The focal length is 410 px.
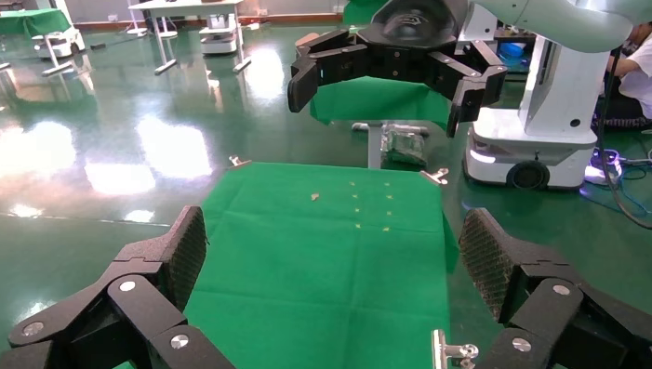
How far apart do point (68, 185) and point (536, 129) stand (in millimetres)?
2430

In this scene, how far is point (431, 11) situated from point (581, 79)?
1.80 meters

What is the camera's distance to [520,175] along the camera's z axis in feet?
6.67

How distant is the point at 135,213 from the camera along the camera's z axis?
197.3cm

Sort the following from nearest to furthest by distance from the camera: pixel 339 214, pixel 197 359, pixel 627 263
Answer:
pixel 197 359, pixel 339 214, pixel 627 263

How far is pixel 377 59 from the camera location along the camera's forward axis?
32.6 centimetres

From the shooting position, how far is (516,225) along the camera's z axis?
1786 mm

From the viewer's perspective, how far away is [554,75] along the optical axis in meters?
1.80

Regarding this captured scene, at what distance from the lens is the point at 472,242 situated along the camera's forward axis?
0.501 ft

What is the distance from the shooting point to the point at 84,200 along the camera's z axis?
2.05m

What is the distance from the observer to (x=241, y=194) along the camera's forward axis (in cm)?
99.4

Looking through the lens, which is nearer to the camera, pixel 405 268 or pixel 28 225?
pixel 405 268

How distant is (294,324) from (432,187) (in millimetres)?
565

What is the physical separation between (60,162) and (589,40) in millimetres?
2676

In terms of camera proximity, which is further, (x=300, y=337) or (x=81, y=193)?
(x=81, y=193)

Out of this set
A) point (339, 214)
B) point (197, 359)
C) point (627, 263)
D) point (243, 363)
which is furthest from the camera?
point (627, 263)

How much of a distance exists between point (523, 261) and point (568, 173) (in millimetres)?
2196

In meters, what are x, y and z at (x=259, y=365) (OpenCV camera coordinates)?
(-0.102, 0.280, 0.609)

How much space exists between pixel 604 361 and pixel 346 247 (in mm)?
758

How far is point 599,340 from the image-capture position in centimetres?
9.8

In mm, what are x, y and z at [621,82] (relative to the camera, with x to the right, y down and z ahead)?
(1786, -617, 2513)

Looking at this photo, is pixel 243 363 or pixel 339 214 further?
pixel 339 214

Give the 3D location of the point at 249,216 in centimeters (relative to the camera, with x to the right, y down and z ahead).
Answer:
(-17.6, 7.3, 92.4)
